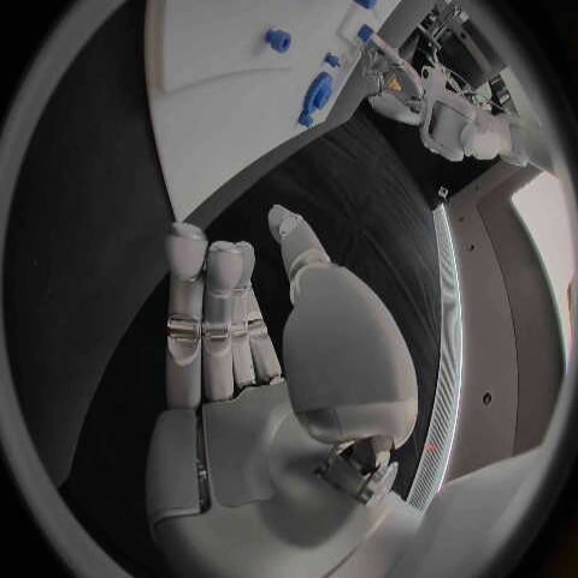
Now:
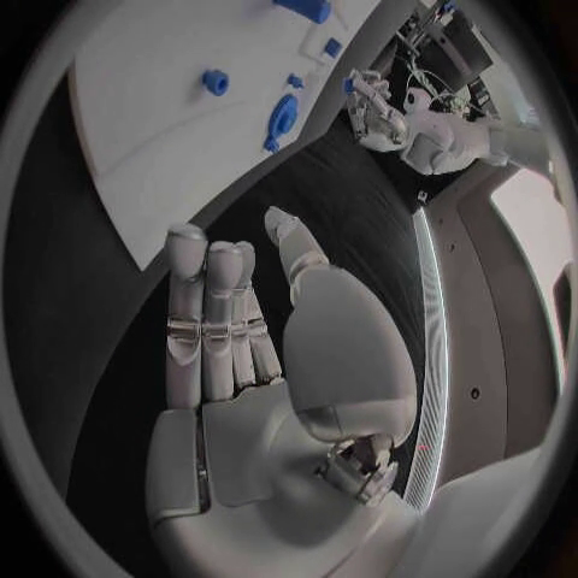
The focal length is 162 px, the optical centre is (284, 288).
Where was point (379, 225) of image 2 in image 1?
[399, 217]
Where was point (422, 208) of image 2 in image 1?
[442, 205]
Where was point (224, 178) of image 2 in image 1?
[263, 145]
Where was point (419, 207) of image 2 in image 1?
[439, 204]
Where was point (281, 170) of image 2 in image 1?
[302, 156]
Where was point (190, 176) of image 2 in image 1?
[236, 133]
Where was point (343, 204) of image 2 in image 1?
[364, 193]
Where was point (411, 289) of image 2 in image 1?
[428, 285]
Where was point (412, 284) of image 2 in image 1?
[430, 280]
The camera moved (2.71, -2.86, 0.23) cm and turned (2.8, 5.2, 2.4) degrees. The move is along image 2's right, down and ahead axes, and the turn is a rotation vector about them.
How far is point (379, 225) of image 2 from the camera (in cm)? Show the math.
Same point in image 1: (399, 217)
Lens distortion: too large to triangulate
Depth: about 142.4 cm
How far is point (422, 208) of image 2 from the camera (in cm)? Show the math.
Same point in image 1: (442, 205)
Lens distortion: too large to triangulate
Depth: about 210.6 cm
